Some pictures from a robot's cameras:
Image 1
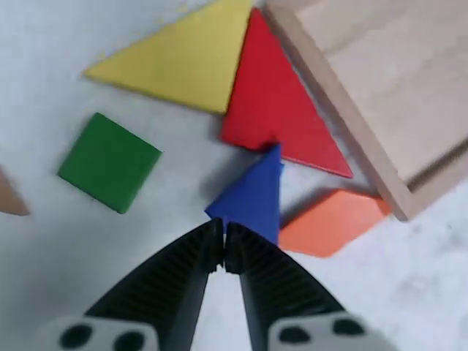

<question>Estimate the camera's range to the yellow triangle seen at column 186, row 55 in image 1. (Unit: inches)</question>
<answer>6.2</answer>
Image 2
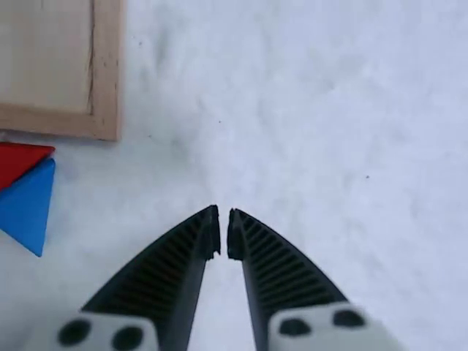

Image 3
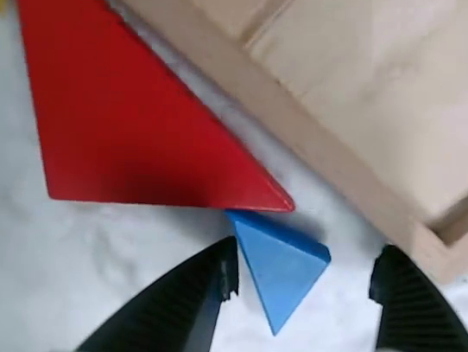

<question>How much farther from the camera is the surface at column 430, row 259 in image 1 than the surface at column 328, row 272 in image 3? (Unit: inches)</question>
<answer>2.0</answer>
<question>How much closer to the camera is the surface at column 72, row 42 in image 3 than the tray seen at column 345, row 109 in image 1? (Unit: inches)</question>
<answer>2.8</answer>
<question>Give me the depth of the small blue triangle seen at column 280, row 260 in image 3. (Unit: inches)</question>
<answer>4.4</answer>
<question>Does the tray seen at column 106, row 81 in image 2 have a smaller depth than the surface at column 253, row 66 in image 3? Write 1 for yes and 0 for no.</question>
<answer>0</answer>
